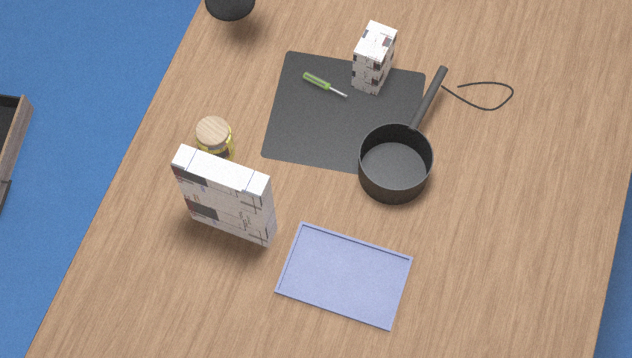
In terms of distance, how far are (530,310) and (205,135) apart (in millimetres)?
822

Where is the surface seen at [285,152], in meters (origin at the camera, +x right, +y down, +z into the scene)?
(-0.073, -0.064, 1.888)

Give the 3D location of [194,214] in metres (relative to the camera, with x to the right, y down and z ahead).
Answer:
(-0.275, 0.080, 1.783)

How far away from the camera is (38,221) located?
276.9cm

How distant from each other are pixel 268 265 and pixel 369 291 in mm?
234

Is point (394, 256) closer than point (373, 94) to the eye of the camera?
Yes

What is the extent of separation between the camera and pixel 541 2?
2062 mm

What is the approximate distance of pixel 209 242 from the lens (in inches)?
70.78

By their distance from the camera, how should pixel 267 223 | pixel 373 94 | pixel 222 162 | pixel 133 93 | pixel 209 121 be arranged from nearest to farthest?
pixel 222 162 → pixel 267 223 → pixel 209 121 → pixel 373 94 → pixel 133 93

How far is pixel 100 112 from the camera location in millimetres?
2946

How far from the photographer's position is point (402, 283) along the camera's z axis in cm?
174.3

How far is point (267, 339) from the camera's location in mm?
1706

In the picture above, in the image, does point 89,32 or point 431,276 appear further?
point 89,32

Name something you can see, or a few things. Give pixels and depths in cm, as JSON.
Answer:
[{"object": "jar", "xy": [215, 137], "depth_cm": 177.3}]

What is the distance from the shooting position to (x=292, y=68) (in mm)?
1984

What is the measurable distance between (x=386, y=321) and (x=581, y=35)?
0.915m

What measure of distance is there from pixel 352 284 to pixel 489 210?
1.207ft

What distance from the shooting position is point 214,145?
1768mm
